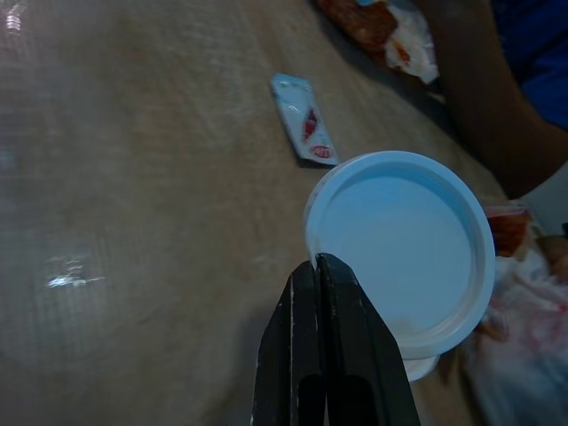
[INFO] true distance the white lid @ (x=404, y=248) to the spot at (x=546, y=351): 0.119 m
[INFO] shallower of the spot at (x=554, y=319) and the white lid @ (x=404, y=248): the white lid @ (x=404, y=248)
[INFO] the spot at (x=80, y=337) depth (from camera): 0.133 m
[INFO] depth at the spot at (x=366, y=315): 0.078 m
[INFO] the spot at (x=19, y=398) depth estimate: 0.117 m
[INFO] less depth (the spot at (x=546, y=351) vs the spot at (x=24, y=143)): the spot at (x=24, y=143)
